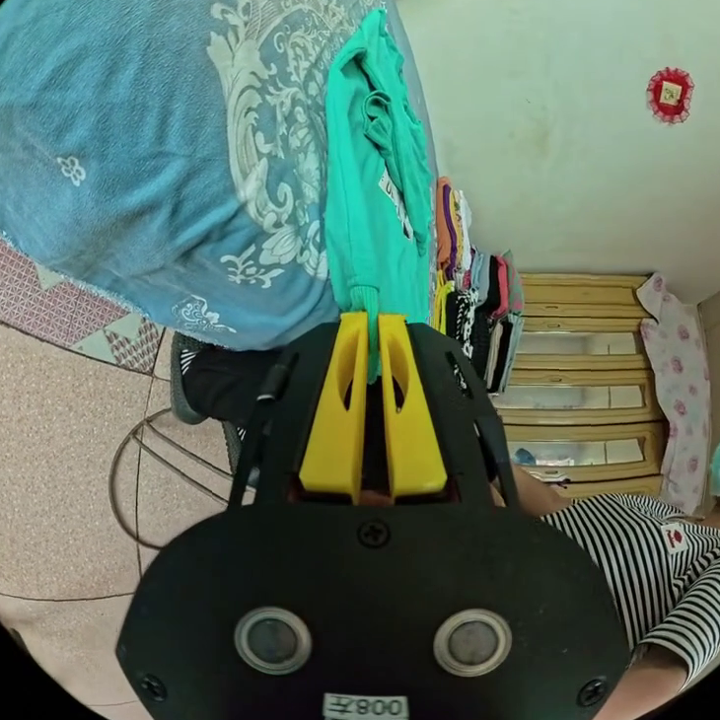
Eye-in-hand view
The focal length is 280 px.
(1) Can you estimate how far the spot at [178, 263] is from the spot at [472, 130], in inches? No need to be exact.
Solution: Estimated: 59 in.
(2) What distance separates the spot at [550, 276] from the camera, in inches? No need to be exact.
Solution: Its depth is about 80 in.
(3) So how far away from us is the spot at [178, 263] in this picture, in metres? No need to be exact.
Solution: Close to 0.22 m.
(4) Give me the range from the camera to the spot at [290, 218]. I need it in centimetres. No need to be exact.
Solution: It's roughly 23 cm from the lens.
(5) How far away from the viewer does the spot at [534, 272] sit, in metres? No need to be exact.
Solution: It's about 2.15 m away.
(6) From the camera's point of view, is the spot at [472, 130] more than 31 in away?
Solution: yep
